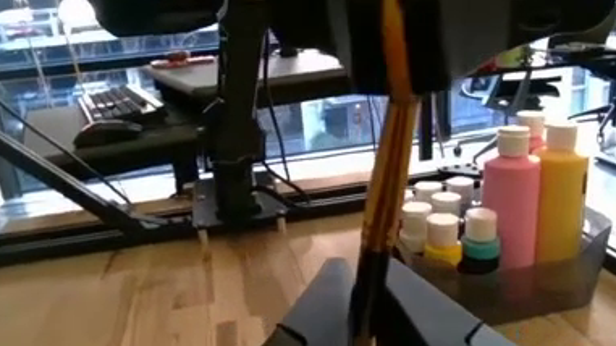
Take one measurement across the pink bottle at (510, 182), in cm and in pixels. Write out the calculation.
Actual span: about 12.8 cm
Endpoints: (510, 126), (510, 267)
Span in the image = 267 - 126 = 141 px
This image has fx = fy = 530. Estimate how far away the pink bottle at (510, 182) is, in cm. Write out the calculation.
Distance from the camera = focal length * actual span / span in the image = 530 * 12.8 / 141 = 48.1 cm
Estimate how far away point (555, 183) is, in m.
0.466
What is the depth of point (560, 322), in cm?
47.1
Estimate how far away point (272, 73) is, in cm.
117.2
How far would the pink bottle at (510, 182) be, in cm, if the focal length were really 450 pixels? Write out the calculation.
Distance from the camera = focal length * actual span / span in the image = 450 * 12.8 / 141 = 40.9 cm
